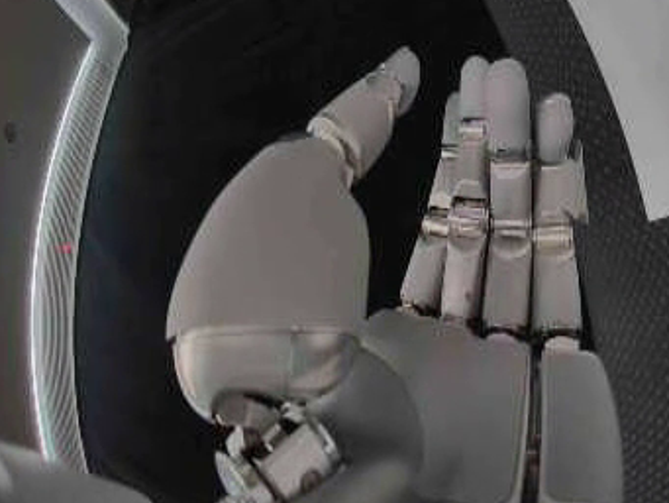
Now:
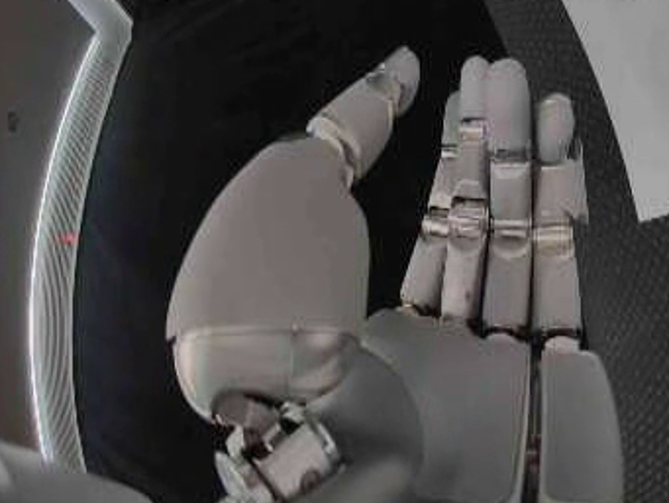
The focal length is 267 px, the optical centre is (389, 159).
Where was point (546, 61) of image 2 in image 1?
[547, 58]
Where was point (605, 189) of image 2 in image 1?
[611, 187]
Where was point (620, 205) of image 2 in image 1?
[627, 203]
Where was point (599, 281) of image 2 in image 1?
[605, 282]
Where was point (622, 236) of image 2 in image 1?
[629, 236]
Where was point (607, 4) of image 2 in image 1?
out of view
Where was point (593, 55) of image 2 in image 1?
[597, 49]
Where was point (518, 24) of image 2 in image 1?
[518, 19]
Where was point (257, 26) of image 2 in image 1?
[255, 29]
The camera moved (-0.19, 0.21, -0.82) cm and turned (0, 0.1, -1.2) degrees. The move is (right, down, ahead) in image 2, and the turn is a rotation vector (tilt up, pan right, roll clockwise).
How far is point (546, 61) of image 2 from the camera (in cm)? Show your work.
In image 1: (547, 58)
Lens distortion: too large to triangulate
Depth ≈ 25.7 cm
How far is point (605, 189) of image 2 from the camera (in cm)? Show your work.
In image 1: (611, 187)
Lens distortion: too large to triangulate
Depth ≈ 19.2 cm
